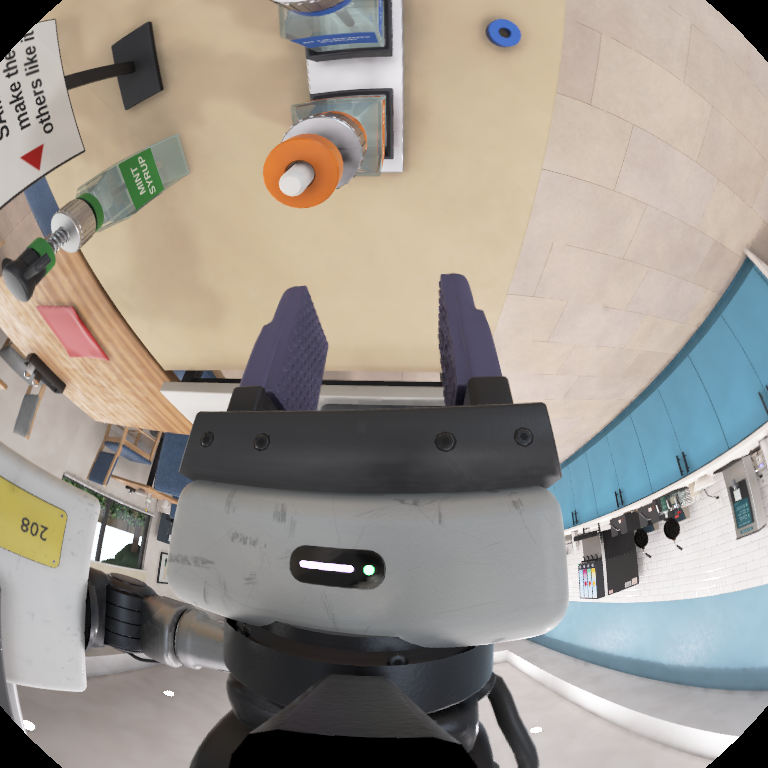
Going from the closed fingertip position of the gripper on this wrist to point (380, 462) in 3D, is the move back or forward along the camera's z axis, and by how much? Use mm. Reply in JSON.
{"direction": "back", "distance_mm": 65}

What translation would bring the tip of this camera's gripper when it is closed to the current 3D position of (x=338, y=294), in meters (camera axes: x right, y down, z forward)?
(-0.062, -0.097, 0.286)

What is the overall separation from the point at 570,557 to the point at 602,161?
4.930 metres

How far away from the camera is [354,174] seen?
12.5 cm

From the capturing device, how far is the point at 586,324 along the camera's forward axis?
1.376m

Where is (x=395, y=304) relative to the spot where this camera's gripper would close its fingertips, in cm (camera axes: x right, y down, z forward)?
(1.9, -8.4, 29.9)

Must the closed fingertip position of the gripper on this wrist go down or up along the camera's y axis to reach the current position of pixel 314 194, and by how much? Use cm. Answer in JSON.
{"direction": "up", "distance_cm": 4.4}

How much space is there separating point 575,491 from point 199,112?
146.94 inches

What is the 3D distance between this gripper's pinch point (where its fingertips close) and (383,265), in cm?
27.3

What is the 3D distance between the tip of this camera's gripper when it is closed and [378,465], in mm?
81

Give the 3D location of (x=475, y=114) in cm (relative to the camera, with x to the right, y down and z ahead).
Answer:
(9.0, -26.6, 20.4)

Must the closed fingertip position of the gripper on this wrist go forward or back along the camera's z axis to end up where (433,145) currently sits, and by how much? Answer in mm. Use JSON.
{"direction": "forward", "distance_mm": 111}

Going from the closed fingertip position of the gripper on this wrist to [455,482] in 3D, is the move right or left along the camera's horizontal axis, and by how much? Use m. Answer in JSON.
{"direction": "right", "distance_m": 0.017}

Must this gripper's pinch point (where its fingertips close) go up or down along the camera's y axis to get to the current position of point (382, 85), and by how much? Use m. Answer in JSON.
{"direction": "up", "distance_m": 0.246}

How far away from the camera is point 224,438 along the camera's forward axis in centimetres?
7.0

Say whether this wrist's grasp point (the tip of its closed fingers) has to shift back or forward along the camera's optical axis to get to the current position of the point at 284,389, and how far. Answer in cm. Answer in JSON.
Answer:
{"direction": "back", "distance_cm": 3.4}

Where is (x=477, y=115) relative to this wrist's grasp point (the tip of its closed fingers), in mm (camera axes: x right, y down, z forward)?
(95, -234, 77)

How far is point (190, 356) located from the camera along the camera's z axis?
53.6cm

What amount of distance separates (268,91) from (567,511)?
12.681 ft

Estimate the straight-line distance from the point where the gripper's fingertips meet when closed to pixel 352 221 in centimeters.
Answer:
25.2
